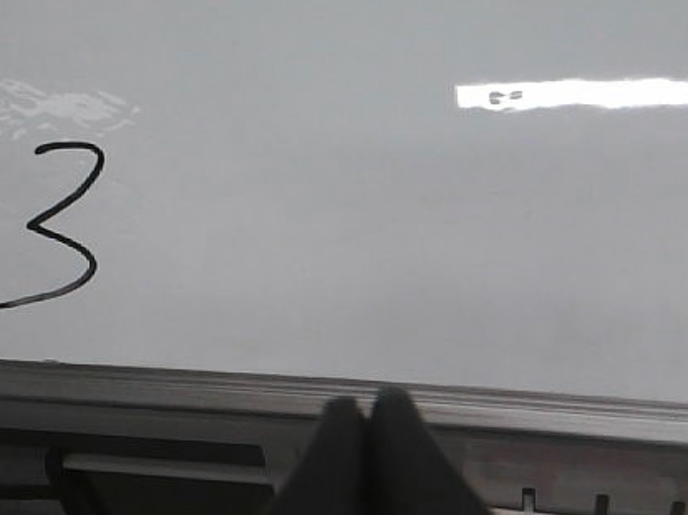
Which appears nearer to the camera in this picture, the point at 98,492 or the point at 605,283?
the point at 605,283

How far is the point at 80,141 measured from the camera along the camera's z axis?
0.39m

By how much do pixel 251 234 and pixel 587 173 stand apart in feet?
0.50

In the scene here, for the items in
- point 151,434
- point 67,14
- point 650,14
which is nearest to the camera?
point 650,14

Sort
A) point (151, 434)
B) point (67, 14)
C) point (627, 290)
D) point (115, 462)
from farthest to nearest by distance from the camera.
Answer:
1. point (115, 462)
2. point (151, 434)
3. point (67, 14)
4. point (627, 290)

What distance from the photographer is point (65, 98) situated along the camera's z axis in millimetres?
387

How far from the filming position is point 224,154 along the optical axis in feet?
1.22

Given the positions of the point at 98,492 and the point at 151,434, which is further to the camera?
the point at 98,492

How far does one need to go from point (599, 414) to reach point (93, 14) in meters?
0.29

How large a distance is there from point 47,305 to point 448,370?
0.20m

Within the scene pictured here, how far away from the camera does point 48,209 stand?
39.9 centimetres

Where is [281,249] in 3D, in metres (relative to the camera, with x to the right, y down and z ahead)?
(-0.029, -0.004, 0.373)

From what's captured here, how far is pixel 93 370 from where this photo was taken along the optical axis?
1.337ft

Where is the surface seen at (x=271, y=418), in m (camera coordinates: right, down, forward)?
(-0.034, 0.075, 0.385)

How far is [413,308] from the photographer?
363 millimetres

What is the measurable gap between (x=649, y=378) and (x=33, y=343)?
292mm

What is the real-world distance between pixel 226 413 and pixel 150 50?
0.17 metres

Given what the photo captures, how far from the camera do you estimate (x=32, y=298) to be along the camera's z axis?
410 mm

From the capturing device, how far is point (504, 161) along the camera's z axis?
0.34m

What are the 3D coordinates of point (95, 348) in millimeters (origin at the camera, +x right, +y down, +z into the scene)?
(-122, 45, 406)

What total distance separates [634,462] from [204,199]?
23.4 centimetres

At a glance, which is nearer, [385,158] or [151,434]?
[385,158]

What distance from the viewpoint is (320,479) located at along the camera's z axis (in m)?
0.09
